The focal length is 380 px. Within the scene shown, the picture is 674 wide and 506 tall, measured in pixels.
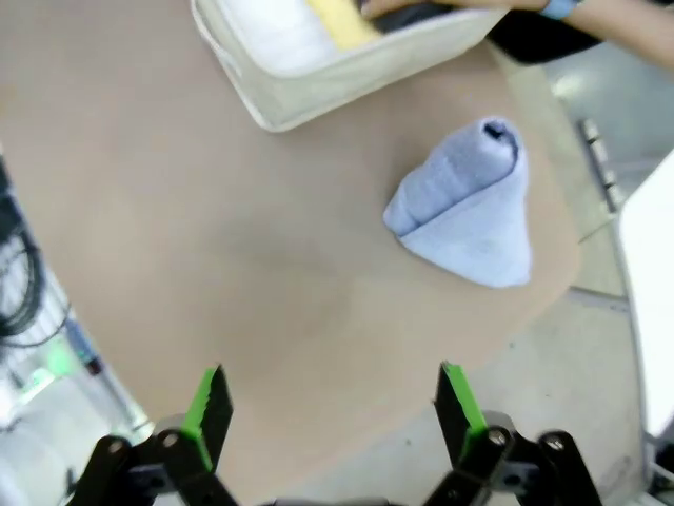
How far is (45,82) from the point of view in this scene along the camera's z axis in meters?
0.32

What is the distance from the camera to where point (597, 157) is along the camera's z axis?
153.3 centimetres

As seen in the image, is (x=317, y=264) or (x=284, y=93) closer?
(x=284, y=93)

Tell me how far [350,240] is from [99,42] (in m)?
0.37

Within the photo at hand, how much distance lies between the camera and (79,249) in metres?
0.35

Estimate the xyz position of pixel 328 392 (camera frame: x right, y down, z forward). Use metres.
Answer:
(-0.011, 0.150, 0.418)

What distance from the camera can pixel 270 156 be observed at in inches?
15.01

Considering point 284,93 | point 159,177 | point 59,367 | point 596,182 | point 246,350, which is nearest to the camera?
point 284,93

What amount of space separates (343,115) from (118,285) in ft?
0.99

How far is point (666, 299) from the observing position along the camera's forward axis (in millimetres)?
569

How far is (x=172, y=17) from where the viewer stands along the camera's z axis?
0.34 metres

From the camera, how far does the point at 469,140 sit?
0.24 m

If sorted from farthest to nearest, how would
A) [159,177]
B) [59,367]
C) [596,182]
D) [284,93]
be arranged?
[596,182] > [59,367] > [159,177] > [284,93]

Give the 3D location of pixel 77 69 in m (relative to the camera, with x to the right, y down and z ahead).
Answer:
(-0.296, -0.217, 0.324)

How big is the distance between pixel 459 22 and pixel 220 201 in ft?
0.94

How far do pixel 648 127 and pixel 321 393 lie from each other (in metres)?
2.44

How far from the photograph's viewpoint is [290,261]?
0.40 metres

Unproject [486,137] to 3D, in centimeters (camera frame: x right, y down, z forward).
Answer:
(9.7, -8.0, 22.8)

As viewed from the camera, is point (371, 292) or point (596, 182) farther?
point (596, 182)

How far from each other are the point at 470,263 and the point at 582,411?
2.02 metres

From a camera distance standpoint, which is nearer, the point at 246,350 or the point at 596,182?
the point at 246,350

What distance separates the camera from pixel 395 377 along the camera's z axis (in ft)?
1.43

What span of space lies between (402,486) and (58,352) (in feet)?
5.06
